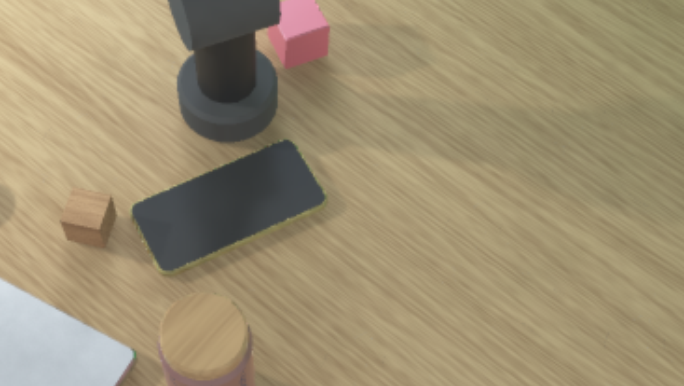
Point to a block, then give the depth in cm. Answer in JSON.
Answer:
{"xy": [88, 217], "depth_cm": 78.9}

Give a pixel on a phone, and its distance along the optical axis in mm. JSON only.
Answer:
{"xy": [228, 207], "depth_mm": 828}

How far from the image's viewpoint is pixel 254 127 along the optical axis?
860 millimetres

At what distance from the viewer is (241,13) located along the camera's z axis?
0.752 meters

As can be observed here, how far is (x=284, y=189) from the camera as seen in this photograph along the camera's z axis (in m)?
0.840

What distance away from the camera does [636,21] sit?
0.963 m

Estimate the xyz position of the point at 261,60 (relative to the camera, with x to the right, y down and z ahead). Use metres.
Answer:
(-0.069, -0.112, 0.873)

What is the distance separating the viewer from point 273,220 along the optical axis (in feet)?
2.705

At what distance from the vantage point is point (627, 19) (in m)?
0.964

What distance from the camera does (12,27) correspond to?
921mm

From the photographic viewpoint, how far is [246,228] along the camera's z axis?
82.0cm

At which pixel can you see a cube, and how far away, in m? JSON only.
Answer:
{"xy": [300, 32], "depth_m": 0.882}

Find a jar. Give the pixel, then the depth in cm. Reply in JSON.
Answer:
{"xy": [207, 362], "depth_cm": 63.0}
